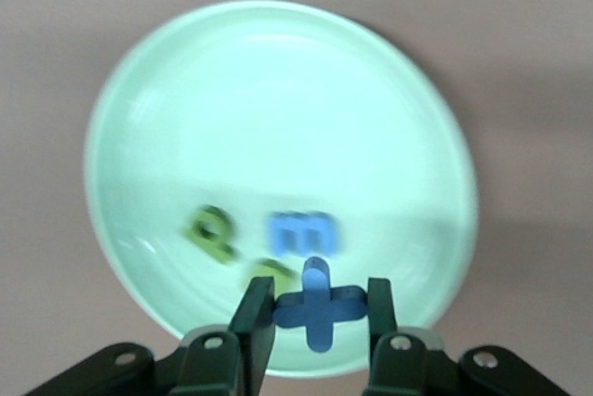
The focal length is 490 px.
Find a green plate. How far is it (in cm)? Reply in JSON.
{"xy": [252, 109], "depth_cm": 25.7}
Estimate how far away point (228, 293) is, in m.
0.285
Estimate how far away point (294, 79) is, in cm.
24.9
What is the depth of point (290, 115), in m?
0.254
